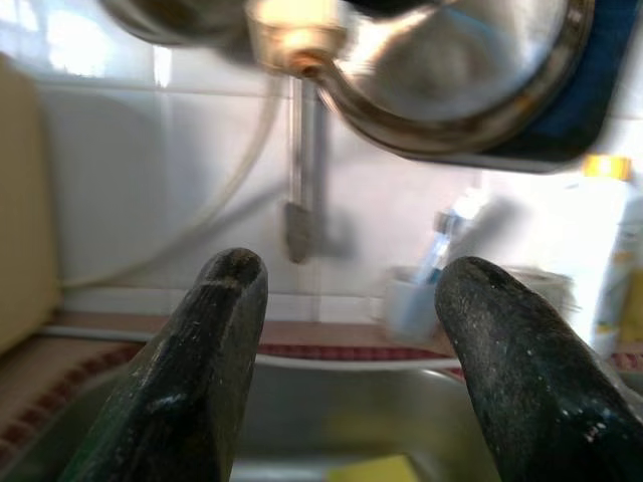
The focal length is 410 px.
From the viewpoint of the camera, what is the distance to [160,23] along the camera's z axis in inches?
14.52

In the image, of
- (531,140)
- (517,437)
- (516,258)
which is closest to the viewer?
(517,437)

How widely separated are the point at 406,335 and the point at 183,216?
299 millimetres

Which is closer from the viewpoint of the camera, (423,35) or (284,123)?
(423,35)

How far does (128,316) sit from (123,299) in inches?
0.88

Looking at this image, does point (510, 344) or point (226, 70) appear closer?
point (510, 344)

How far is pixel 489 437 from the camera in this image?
0.08 metres

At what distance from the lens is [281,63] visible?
288mm

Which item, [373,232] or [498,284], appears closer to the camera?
[498,284]

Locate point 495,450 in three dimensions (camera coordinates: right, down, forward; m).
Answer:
(0.033, 0.040, 0.076)

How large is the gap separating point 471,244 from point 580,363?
0.48 m

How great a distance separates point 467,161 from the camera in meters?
0.48

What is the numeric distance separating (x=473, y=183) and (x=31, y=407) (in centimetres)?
50.1

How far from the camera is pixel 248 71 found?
1.506 ft

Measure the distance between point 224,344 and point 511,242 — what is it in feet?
1.70

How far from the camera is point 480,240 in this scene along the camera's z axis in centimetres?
51.4

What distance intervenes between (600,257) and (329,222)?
0.30 metres

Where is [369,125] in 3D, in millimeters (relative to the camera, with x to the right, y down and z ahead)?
(49, -123, 439)

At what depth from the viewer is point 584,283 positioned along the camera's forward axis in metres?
0.44

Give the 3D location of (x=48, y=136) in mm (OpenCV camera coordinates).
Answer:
(-315, -117, 462)

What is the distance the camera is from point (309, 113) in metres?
0.47

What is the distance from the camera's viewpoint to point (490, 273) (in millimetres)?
90

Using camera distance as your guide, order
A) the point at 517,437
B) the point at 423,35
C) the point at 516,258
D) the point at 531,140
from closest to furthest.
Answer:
the point at 517,437
the point at 423,35
the point at 531,140
the point at 516,258
